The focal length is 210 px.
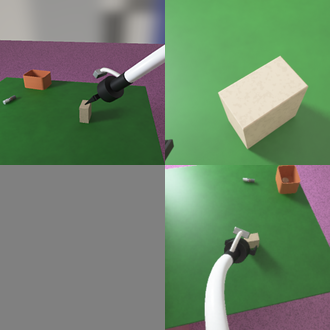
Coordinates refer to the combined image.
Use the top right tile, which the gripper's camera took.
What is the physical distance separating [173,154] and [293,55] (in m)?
0.191

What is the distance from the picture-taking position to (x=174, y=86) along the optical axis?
27.1 centimetres

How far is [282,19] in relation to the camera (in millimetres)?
319

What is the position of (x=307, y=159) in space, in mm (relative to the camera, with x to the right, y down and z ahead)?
(64, 82, 220)

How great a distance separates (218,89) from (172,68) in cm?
7.3

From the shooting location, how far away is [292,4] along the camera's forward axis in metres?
0.334

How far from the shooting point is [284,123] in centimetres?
23.9

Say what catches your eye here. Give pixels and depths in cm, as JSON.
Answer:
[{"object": "box", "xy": [263, 100], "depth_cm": 17.3}]

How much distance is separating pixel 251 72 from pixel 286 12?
120 mm

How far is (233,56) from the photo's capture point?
0.289 metres

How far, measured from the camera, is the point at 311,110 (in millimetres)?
246

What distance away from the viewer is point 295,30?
12.08 inches

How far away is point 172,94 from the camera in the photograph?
266mm

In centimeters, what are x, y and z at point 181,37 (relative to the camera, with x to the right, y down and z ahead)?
(-9.7, -6.5, 31.0)
